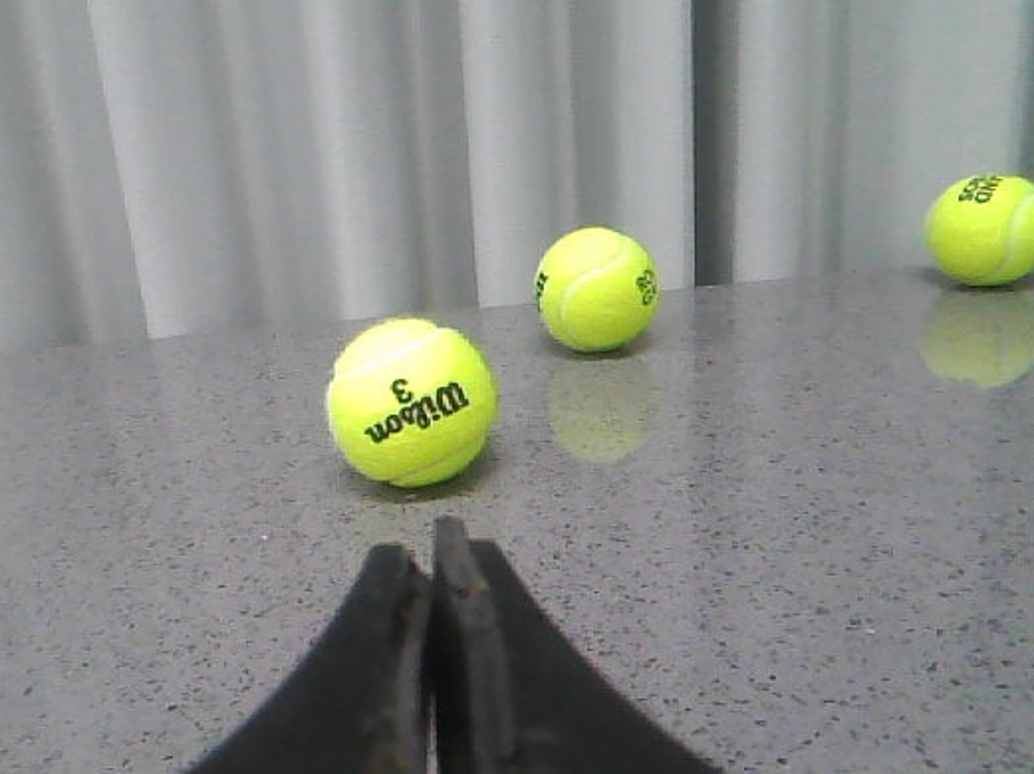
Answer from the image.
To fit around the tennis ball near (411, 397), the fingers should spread 7 cm.
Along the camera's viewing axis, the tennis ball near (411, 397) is 37 cm out.
